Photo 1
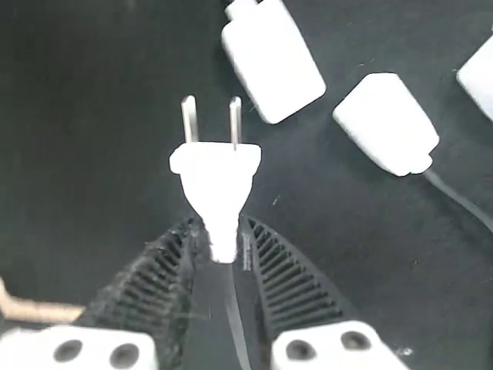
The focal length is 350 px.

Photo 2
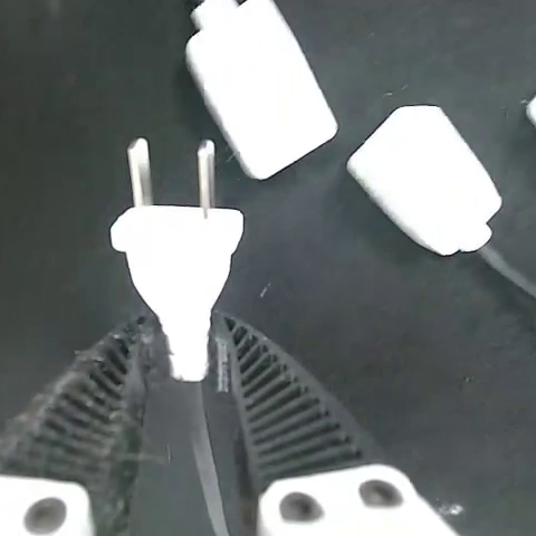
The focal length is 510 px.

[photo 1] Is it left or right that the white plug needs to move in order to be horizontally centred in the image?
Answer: Left
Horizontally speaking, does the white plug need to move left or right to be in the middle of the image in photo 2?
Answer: Left
